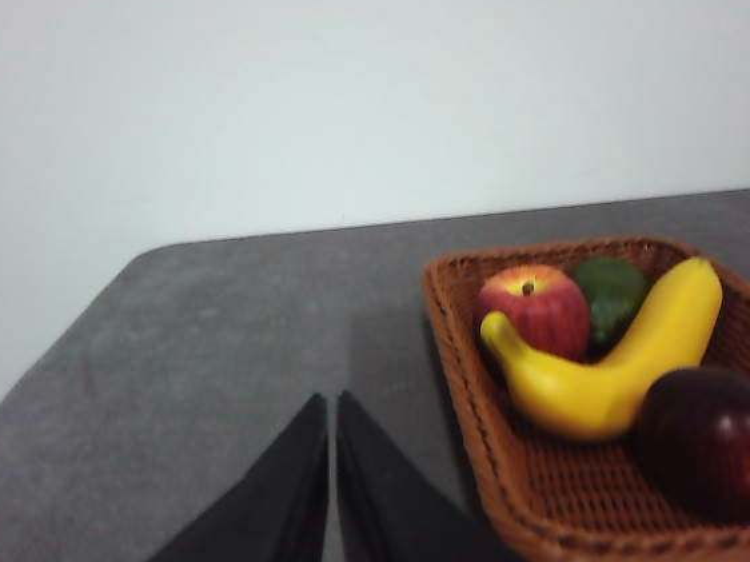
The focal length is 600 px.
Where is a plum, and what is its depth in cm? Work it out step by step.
Location: (701, 441)
Opposite edges: (690, 369), (690, 511)
Apparent size = 511 - 369 = 142 px
True size: about 6.4 cm
Distance from the camera = focal length * true size / apparent size = 600 * 6.4 / 142 = 27.0 cm
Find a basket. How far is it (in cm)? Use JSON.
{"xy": [523, 510], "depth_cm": 22.7}
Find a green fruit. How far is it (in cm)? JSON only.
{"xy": [611, 293], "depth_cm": 38.9}
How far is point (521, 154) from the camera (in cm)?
71.4
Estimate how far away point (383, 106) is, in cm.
68.9
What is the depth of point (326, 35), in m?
0.657
